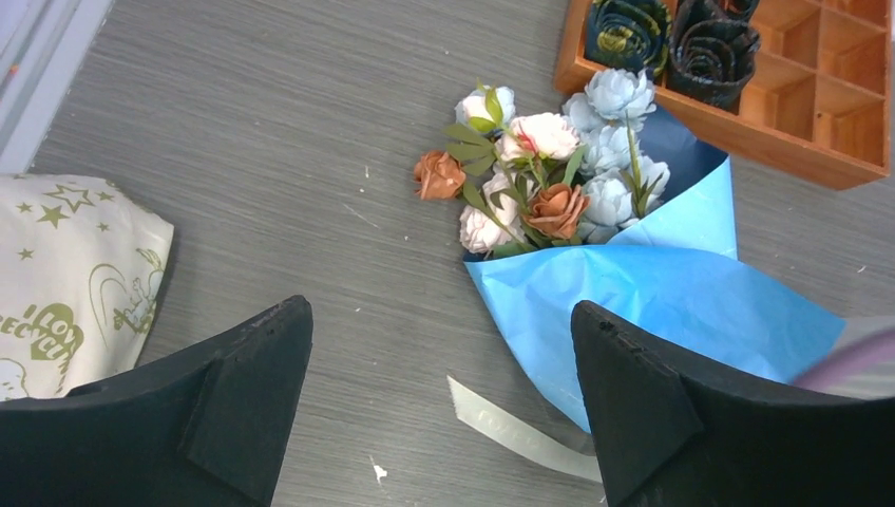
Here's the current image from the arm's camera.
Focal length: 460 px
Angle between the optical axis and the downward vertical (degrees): 16 degrees
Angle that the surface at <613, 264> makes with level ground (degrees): 31 degrees
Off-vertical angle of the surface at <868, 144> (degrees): 21 degrees
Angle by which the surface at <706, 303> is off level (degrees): 61 degrees
